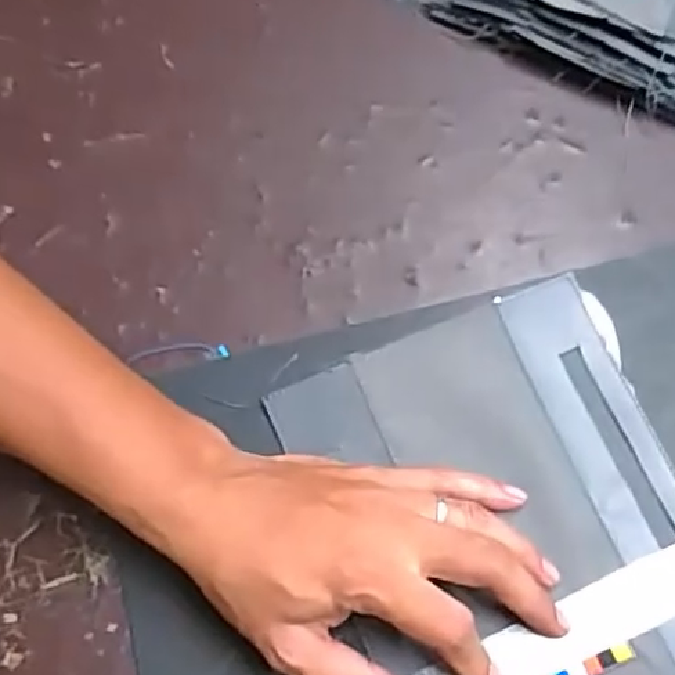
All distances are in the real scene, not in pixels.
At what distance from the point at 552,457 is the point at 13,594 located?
0.879ft

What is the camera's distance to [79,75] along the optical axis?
50.7cm

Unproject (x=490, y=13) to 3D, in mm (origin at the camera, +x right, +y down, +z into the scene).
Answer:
(91, -187, 488)

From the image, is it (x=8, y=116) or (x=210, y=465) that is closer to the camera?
(x=210, y=465)

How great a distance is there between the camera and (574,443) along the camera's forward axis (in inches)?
15.48

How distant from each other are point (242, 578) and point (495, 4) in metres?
0.356

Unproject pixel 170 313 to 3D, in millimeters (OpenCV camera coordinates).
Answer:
(-87, -11, 444)

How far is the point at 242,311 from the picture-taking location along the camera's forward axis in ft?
1.442

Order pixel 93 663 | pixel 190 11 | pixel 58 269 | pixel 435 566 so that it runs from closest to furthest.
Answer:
pixel 435 566 < pixel 93 663 < pixel 58 269 < pixel 190 11

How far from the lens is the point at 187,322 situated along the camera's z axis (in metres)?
0.441

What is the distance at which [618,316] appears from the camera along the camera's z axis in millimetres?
418

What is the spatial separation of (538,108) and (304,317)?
18.6 cm

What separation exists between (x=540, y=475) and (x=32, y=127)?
13.50 inches

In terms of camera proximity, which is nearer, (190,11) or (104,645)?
(104,645)

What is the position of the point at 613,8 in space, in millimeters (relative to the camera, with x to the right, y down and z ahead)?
(158, -185, 467)

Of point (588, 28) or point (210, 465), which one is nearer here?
point (210, 465)

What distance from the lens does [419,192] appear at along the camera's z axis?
1.517 feet

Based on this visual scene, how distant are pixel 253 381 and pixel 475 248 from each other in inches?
5.43

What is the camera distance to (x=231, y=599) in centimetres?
33.2

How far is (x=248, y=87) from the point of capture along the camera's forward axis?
50.1 cm

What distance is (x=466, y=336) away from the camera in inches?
16.16

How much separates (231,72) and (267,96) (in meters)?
0.028

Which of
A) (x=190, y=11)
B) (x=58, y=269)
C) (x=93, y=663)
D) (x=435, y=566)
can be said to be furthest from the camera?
(x=190, y=11)
